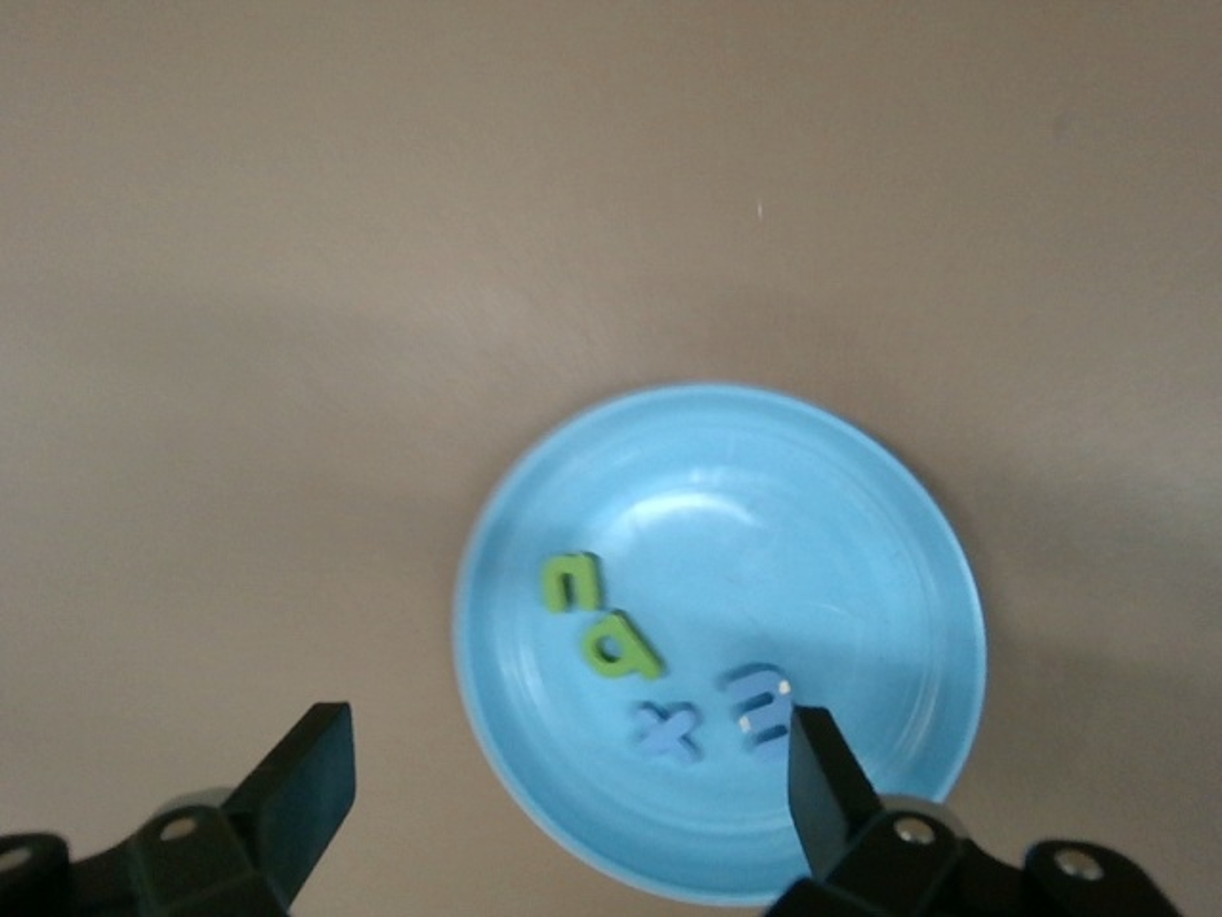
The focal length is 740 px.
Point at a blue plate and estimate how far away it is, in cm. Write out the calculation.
Position in the image: (842, 518)
Opposite edges: (493, 765), (936, 505)
Span in pixels = √((936 - 493)² + (765 - 505)²) = 514 px
Actual span ≈ 20.0 cm
Depth = focal length × actual span / span in pixels = 740 × 20.0 / 514 = 28.8 cm
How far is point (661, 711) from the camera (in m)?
0.309
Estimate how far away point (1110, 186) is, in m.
0.267
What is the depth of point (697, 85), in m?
0.294
